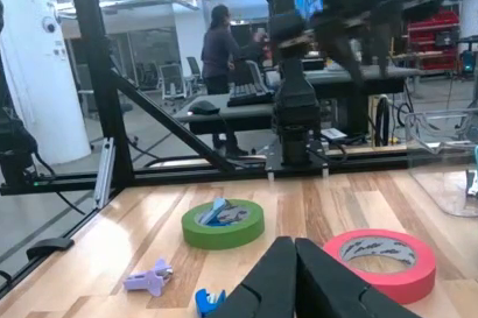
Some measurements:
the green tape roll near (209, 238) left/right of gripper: Left.
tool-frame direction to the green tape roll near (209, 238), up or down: Down.
